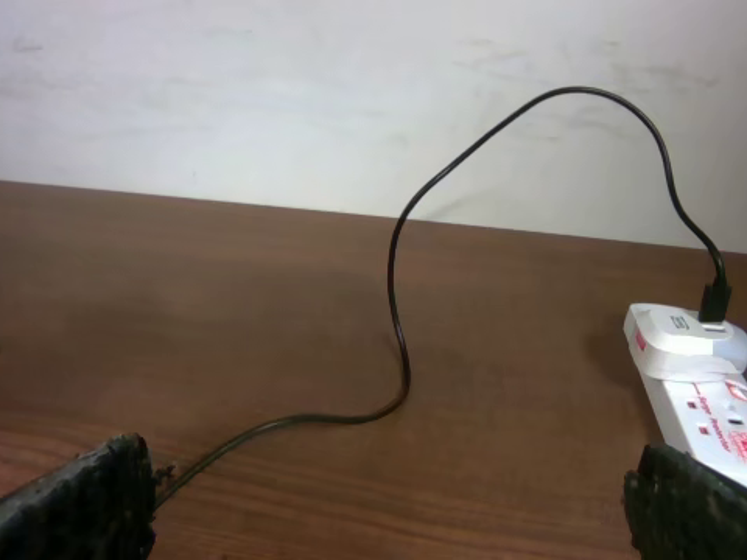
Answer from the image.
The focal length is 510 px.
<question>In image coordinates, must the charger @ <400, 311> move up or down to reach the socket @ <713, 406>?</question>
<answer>down</answer>
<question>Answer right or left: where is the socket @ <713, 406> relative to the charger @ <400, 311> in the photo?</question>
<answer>right</answer>
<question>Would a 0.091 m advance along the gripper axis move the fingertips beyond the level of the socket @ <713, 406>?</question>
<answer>no</answer>
